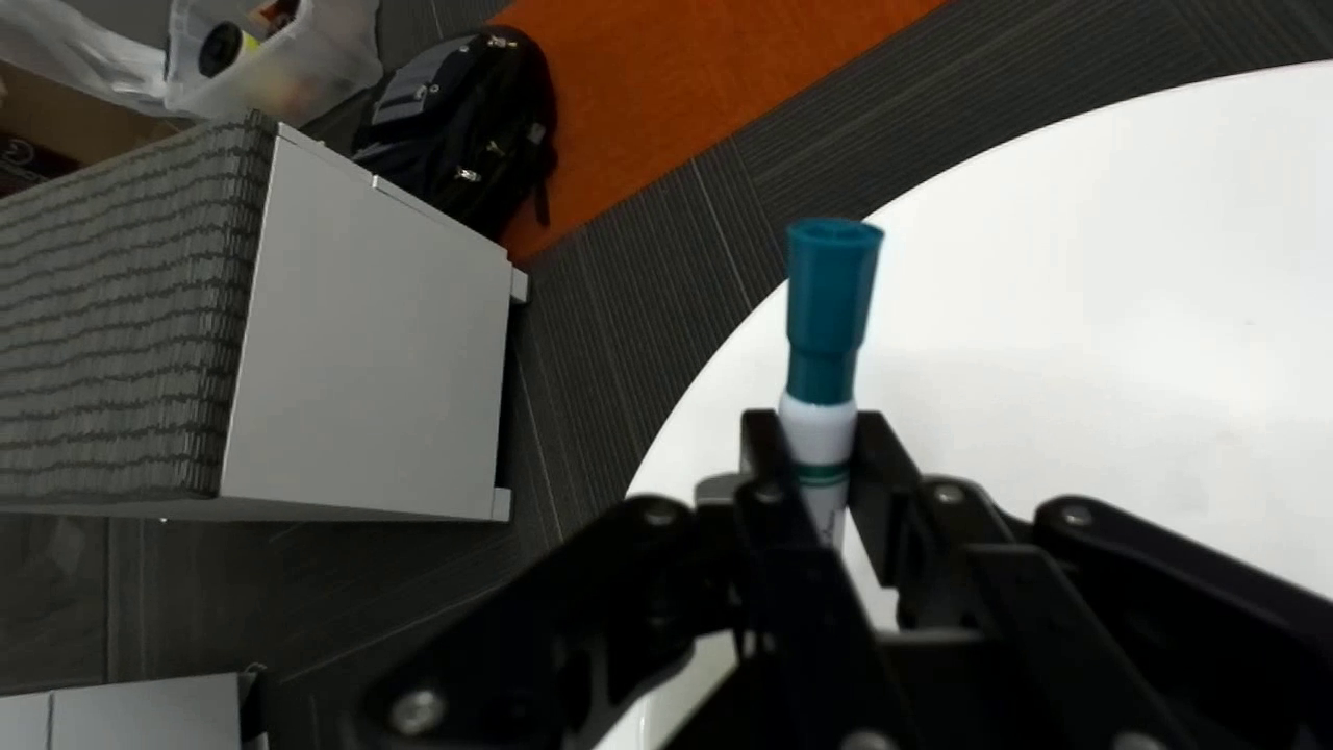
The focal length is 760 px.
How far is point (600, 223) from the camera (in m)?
1.333
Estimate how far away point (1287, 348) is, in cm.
28.1
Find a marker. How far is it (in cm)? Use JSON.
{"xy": [830, 243], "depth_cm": 14.2}
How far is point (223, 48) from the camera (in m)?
1.653
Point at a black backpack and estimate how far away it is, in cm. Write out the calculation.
Position in the image: (455, 128)
Edge pixels: (393, 71), (554, 163)
Size in the image = √((554 - 393)² + (163 - 71)²) = 185 px
Physical size ≈ 34.3 cm
Distance from the camera = focal length · physical size / size in the image = 760 · 34.3 / 185 = 140.9 cm
